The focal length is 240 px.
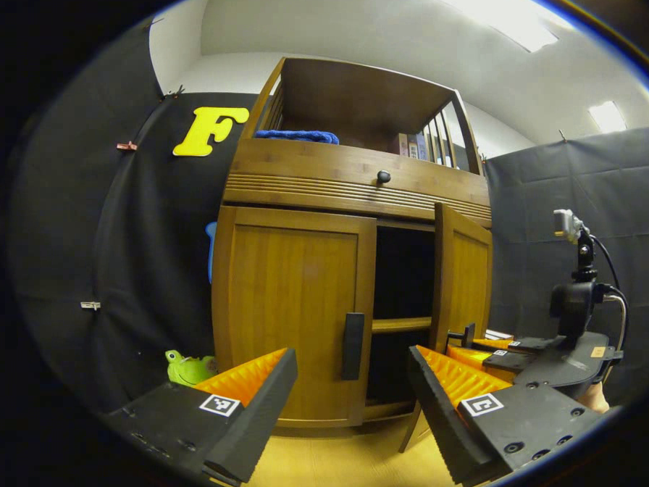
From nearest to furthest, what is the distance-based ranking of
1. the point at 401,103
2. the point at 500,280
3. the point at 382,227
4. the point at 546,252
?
the point at 382,227
the point at 401,103
the point at 546,252
the point at 500,280

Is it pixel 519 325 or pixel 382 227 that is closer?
pixel 382 227

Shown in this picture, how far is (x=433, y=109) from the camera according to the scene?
0.670 metres

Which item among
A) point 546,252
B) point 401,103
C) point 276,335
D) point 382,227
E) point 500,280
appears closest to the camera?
point 276,335

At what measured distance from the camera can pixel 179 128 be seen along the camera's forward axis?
2.570ft

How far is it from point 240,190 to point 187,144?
0.706 m

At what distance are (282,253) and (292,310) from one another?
0.110 metres

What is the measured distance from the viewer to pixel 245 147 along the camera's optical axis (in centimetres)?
40.2

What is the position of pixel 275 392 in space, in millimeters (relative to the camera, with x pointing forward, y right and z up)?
(100, -29, -91)

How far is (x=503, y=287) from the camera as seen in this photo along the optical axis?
99.6cm

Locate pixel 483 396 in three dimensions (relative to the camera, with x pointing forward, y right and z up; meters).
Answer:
(0.058, 0.063, -0.073)

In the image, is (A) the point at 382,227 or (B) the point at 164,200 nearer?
(A) the point at 382,227

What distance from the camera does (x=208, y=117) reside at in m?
0.825

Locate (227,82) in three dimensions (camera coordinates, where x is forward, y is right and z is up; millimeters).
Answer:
(965, -618, 1063)

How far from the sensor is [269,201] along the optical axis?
38.5 centimetres

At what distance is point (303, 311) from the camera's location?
14.67 inches

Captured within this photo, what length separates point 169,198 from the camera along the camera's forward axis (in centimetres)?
74.5

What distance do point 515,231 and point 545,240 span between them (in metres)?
0.210

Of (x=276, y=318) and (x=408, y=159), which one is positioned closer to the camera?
(x=276, y=318)

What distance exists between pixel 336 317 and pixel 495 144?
101.26 inches

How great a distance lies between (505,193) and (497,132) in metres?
1.557

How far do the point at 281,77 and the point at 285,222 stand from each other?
25.51 inches

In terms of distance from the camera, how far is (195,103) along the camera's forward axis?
2.692 ft
